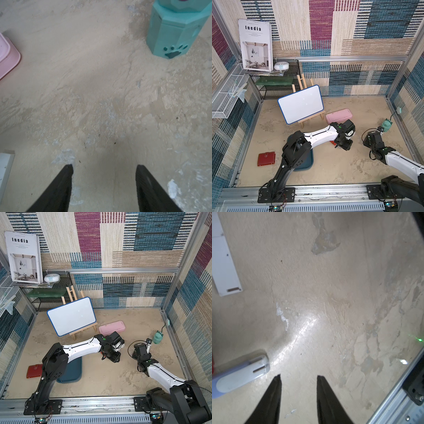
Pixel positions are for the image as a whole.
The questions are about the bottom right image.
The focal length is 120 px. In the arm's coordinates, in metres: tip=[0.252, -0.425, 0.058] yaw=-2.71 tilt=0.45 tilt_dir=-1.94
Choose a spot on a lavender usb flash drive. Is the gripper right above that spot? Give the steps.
Lavender usb flash drive: at (235, 375)
Going straight down, the gripper lands at: (289, 358)
Gap right in the image ≈ -0.052 m
Gap up in the image ≈ -0.003 m
Image right, in the arm's axes = (cos(yaw), sin(yaw)) = (cos(-2.71), sin(-2.71)) = (-0.908, -0.418)
Image up, in the arm's axes = (-sin(yaw), cos(yaw)) = (0.418, -0.908)
Move = gap right * image right + gap up * image up = -0.052 * (-0.908, -0.418) + (-0.003) * (0.418, -0.908) = (0.046, 0.024) m
New position = tip + move = (0.252, -0.425) + (0.046, 0.024) = (0.298, -0.401) m
Length of the move = sqrt(0.046^2 + 0.024^2) = 0.052 m
Lined up (within 0.02 m)? 0.052 >= 0.02, so no
